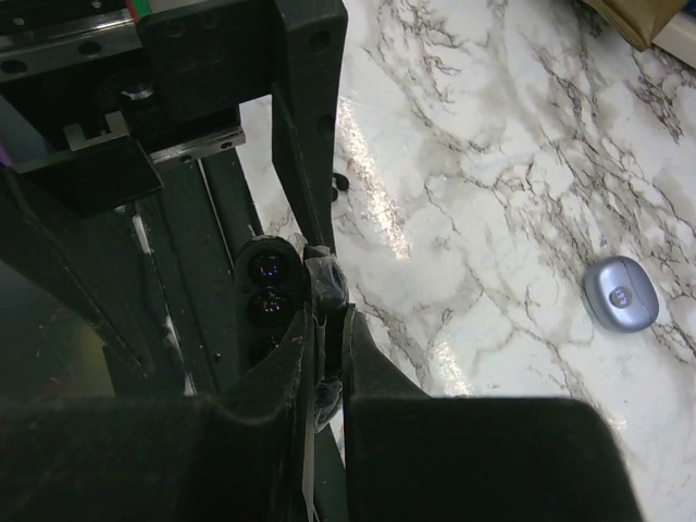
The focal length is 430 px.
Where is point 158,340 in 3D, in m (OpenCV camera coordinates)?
(-0.163, 0.065, 0.359)

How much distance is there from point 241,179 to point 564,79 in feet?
1.012

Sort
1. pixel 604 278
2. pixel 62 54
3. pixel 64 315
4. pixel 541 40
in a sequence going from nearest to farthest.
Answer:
pixel 62 54 < pixel 604 278 < pixel 64 315 < pixel 541 40

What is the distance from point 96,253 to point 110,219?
22.2 cm

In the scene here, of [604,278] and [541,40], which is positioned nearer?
[604,278]

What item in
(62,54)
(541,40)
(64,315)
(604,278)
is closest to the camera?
(62,54)

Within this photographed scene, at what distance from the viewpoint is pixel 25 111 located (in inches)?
5.58

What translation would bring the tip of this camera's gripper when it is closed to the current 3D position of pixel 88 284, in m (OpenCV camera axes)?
(-0.089, -0.012, 0.004)

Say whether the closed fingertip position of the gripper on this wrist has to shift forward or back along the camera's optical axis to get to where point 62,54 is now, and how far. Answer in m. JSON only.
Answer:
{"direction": "back", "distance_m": 0.030}

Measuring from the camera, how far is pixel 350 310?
14.1 centimetres

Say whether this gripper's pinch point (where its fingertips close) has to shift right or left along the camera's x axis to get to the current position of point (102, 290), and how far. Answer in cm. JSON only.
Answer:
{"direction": "left", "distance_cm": 9.0}

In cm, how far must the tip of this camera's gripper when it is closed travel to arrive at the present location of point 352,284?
21.6

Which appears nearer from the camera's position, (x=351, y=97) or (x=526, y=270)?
(x=526, y=270)

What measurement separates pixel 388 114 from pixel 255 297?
0.286 m

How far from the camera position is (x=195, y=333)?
36.1cm

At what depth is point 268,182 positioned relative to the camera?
37.9 cm

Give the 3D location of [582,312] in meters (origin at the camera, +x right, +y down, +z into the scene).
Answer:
(0.196, 0.042, 0.359)

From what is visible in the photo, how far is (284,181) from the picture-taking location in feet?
0.672

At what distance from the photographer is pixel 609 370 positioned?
352 millimetres

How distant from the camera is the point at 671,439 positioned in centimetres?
34.4

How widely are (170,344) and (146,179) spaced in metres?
0.211

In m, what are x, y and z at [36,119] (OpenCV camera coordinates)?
(-0.109, -0.050, 0.145)

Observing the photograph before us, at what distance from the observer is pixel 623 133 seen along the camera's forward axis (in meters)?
0.380

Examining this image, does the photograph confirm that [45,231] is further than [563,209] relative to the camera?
No

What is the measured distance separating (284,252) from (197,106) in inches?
2.53

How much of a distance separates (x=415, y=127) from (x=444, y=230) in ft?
0.317

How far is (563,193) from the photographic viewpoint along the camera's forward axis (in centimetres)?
37.3
